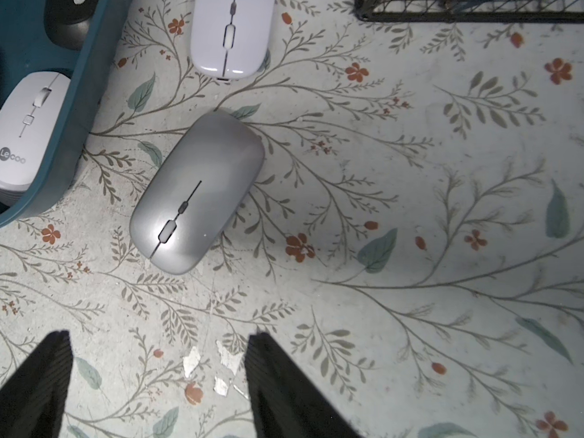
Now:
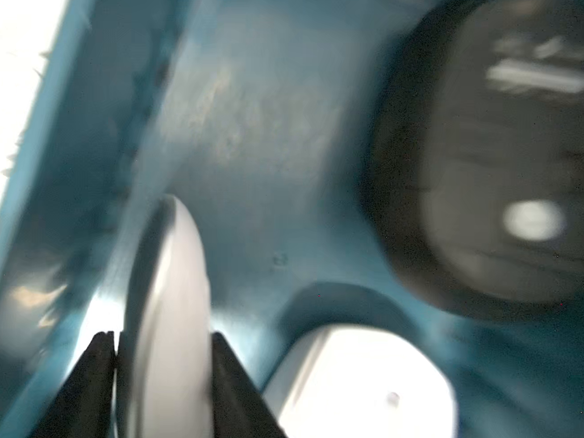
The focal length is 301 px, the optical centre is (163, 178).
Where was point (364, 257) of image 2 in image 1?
[68, 56]
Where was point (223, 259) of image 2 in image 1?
[3, 66]
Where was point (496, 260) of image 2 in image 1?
[80, 19]
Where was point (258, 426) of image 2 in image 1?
on the gripper
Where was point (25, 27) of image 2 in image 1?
out of view
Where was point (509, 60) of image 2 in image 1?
out of view
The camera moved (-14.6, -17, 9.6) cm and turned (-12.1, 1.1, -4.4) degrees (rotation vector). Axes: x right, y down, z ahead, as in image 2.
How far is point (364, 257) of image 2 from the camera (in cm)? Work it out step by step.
Same point in image 1: (68, 56)
Lens distortion: small, but non-square pixels can throw off triangulation
Depth by eye ~ 11.4 cm
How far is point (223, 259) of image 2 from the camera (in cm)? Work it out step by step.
Same point in image 1: (3, 66)
Lens distortion: small, but non-square pixels can throw off triangulation
Depth by eye ~ 11.7 cm
